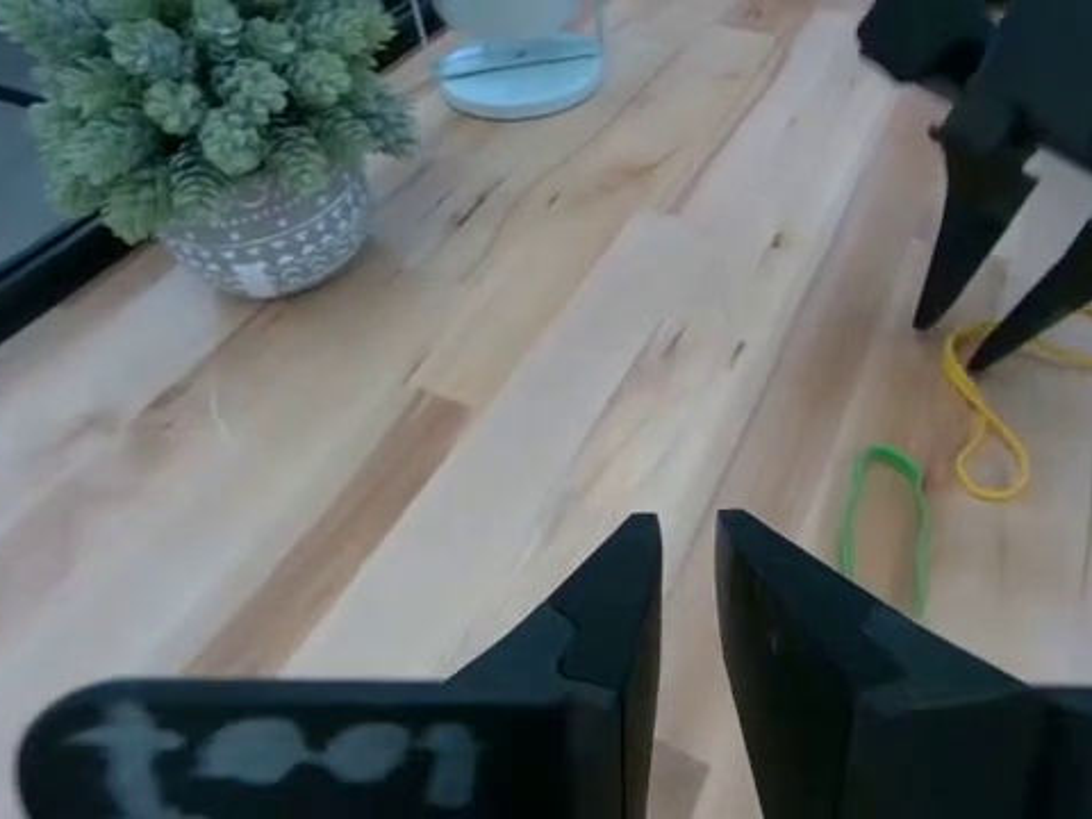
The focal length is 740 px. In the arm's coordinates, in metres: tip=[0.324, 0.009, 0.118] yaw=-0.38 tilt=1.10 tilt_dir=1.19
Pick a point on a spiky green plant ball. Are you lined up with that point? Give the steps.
Spiky green plant ball: pixel (208, 92)
Where the gripper would land if it went straight down: (665, 798)
Error right in the image: about -0.164 m
Error up in the image: about 0.208 m
Image right, in the arm's axes = (cos(yaw), sin(yaw)) = (cos(-0.38), sin(-0.38)) = (0.929, -0.371)
Image up, in the arm's axes = (-sin(yaw), cos(yaw)) = (0.371, 0.929)
Move = error right * image right + error up * image up = -0.164 * (0.929, -0.371) + 0.208 * (0.371, 0.929) = (-0.075, 0.254) m
Goal = tip + move = (0.324, 0.009) + (-0.075, 0.254) = (0.249, 0.263) m
Distance to move = sqrt((-0.075)^2 + 0.254^2) = 0.265 m
Lined up (within 0.02 m)? 0.265 >= 0.02, so no
